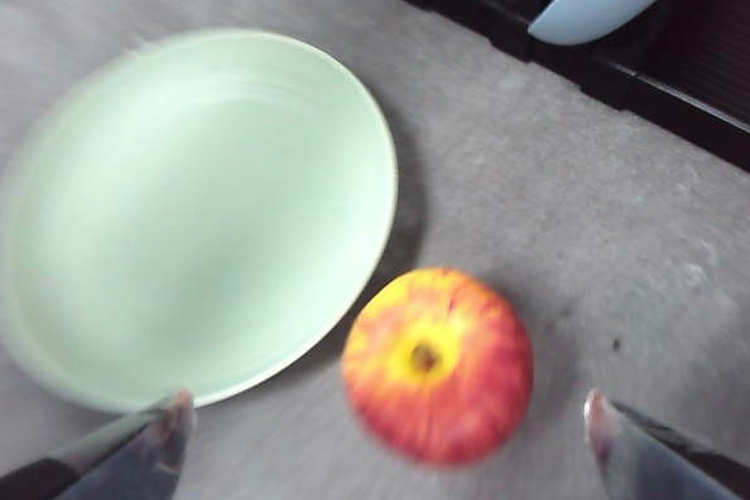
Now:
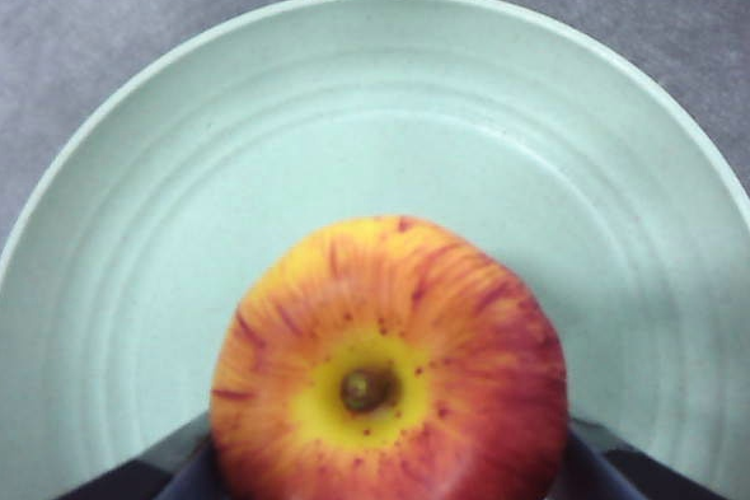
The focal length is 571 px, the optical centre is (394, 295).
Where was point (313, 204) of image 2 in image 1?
[172, 167]
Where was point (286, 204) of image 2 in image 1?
[157, 170]
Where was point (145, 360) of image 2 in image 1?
[88, 266]
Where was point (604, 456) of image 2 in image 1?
on the gripper
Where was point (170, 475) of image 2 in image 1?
on the gripper
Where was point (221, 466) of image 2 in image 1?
on the gripper
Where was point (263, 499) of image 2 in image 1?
on the gripper
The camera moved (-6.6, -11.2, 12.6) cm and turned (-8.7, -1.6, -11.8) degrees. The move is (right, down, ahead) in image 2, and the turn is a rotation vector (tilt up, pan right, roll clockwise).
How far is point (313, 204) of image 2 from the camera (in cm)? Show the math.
Match in image 1: (172, 167)
Lens distortion: small
Corrected for the turn = (172, 167) rotated by (8.7, 1.6, 11.8) degrees = (220, 30)
Disparity in y = 30 − 204 = -174 px
Pixels from centre = 30 − 295 = -265 px
Depth = (focal length × move down − pixels from centre × move ahead) ÷ disparity = (571 × (-11.2) − (-265) × 12.6) ÷ (-174) = (-6395.2 − (-3339)) ÷ (-174) = -3056.2 ÷ (-174) = 17.6 cm
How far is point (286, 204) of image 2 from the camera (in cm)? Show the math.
Match in image 1: (157, 170)
Lens distortion: small
Corrected for the turn = (157, 170) rotated by (8.7, 1.6, 11.8) degrees = (204, 31)
Disparity in y = 31 − 204 = -173 px
Pixels from centre = 31 − 295 = -264 px
Depth = (focal length × move down − pixels from centre × move ahead) ÷ disparity = (571 × (-11.2) − (-264) × 12.6) ÷ (-173) = (-6395.2 − (-3326.4)) ÷ (-173) = -3068.8 ÷ (-173) = 17.7 cm
